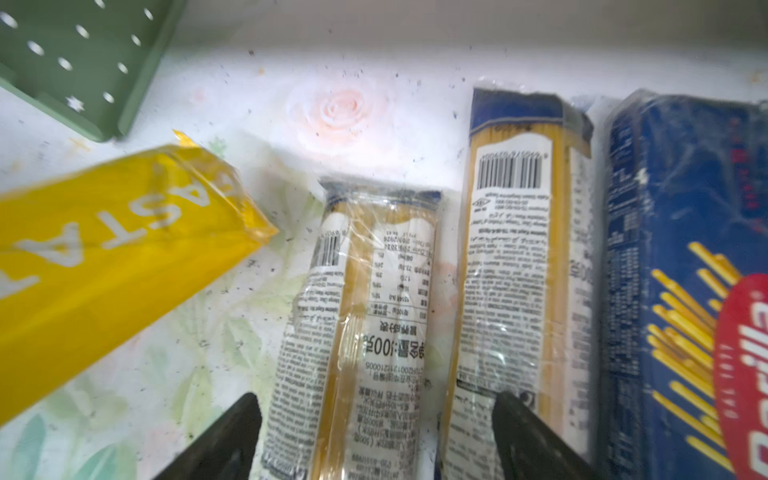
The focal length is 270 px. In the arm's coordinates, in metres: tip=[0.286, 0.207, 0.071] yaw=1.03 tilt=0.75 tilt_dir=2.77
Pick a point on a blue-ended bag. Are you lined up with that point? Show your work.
Blue-ended bag: pixel (374, 291)
Where the gripper would land if lowered vertically: (385, 387)
Error right in the image ≈ -0.005 m
Error up in the image ≈ 0.044 m
Image right, in the arm's axes = (cos(yaw), sin(yaw)) = (cos(1.03), sin(1.03)) = (0.515, 0.857)
Image up, in the arm's axes = (-sin(yaw), cos(yaw)) = (-0.857, 0.515)
Move = error right × image right + error up × image up = -0.005 × (0.515, 0.857) + 0.044 × (-0.857, 0.515) = (-0.040, 0.018) m
New position = tip + move = (0.286, 0.207) + (-0.040, 0.018) = (0.246, 0.225) m
Length of the move = √((-0.040)² + 0.018²) = 0.044 m
Lined up (within 0.02 m)? 0.044 ≥ 0.02, so no
